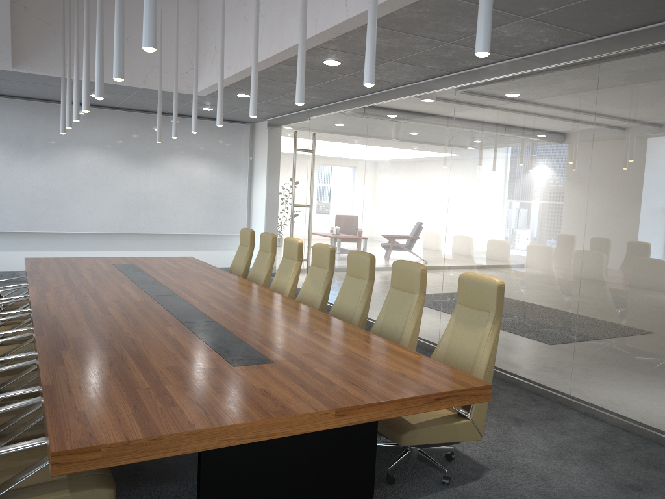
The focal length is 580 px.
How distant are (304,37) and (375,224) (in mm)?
4499

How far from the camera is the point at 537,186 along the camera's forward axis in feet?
19.6

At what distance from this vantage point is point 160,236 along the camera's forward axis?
1241cm

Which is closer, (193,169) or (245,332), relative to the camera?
(245,332)

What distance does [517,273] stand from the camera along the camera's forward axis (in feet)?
20.3

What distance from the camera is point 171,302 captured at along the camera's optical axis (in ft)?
17.3

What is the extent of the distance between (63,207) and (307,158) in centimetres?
491

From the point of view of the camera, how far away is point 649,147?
4911 mm

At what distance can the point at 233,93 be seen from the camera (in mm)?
9293

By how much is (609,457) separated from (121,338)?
12.5 ft

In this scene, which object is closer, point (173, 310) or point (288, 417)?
point (288, 417)

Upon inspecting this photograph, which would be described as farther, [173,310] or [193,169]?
[193,169]

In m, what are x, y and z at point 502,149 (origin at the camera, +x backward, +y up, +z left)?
(-6.39, 1.11, -1.88)

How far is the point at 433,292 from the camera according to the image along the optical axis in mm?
7441

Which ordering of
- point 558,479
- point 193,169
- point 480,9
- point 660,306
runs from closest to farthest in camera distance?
point 480,9
point 558,479
point 660,306
point 193,169

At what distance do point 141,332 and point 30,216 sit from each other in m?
8.25

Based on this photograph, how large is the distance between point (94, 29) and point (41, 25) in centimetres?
70

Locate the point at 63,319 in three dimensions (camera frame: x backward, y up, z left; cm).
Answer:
(-441, -53, 206)

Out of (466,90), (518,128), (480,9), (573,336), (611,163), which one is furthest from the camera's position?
(466,90)

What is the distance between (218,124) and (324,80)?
223cm

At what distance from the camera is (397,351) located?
396 centimetres

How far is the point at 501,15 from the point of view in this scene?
15.8ft

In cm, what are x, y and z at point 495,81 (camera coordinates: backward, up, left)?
(-648, 189, -184)
